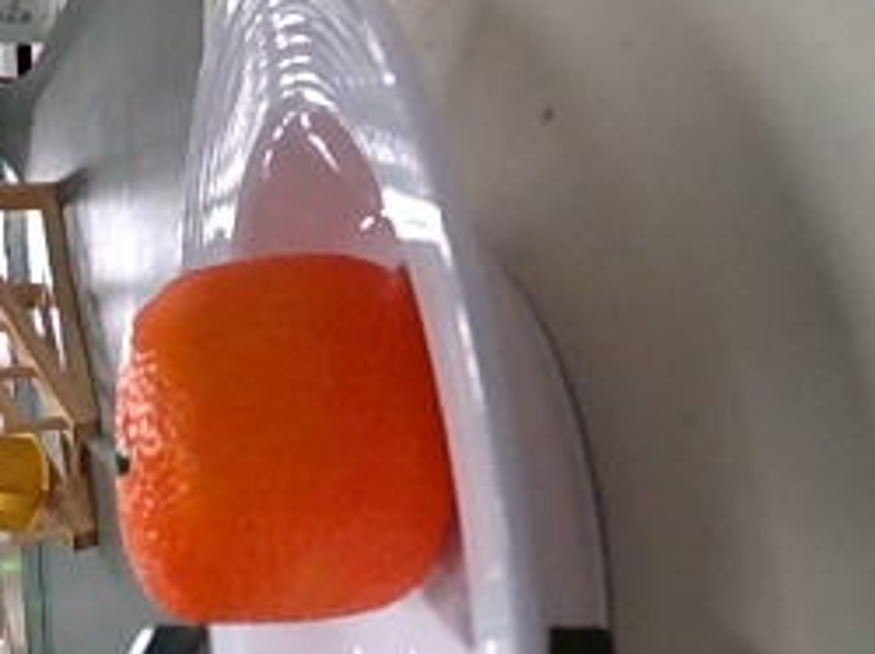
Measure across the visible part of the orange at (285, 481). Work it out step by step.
Actual span ≈ 6.1 cm
Edge pixels: (277, 256), (291, 616)
Span in the image = √((291 - 277)² + (616 - 256)²) = 360 px
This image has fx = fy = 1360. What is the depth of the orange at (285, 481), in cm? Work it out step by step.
Distance = focal length × actual span / span in the image = 1360 × 6.1 / 360 = 23.0 cm
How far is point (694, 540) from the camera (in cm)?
17.8
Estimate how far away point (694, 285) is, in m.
0.176
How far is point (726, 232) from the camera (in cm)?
16.9
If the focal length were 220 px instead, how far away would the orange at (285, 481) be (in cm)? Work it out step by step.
Distance = focal length × actual span / span in the image = 220 × 6.1 / 360 = 3.7 cm
